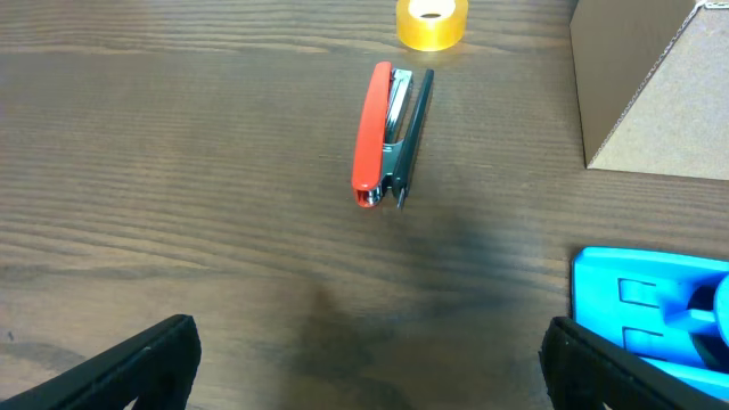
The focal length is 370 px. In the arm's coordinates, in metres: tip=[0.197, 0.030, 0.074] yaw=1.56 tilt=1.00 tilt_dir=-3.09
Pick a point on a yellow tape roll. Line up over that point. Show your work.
Yellow tape roll: pixel (431, 18)
Spot straight below the gripper: (382, 376)
Gap right in the image ≈ 0.038 m
Gap up in the image ≈ 0.221 m
Image right, in the arm's axes = (cos(yaw), sin(yaw)) = (cos(1.56), sin(1.56)) = (0.011, 1.000)
Image up, in the arm's axes = (-sin(yaw), cos(yaw)) = (-1.000, 0.011)
Move = gap right × image right + gap up × image up = 0.038 × (0.011, 1.000) + 0.221 × (-1.000, 0.011) = (-0.221, 0.040) m
Goal = tip + move = (0.197, 0.030) + (-0.221, 0.040) = (-0.024, 0.070) m
Length of the move = √((-0.221)² + 0.040²) = 0.225 m
Lined up before moving (within 0.02 m)? 0.225 ≥ 0.02, so no
